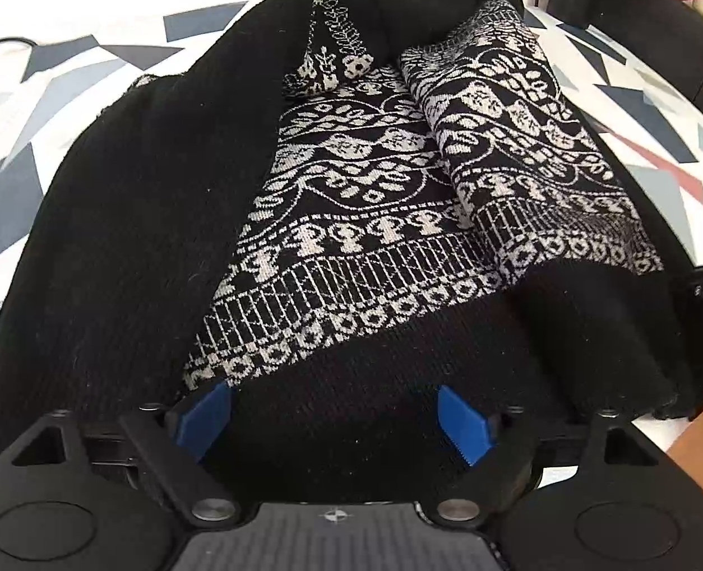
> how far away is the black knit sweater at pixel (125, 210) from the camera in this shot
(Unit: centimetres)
18.8
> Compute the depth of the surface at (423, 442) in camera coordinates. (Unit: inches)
6.1
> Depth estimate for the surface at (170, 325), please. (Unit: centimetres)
16.6
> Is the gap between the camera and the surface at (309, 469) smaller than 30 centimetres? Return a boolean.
True
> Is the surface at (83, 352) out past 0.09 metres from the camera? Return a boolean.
True
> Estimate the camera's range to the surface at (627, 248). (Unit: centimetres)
20.1
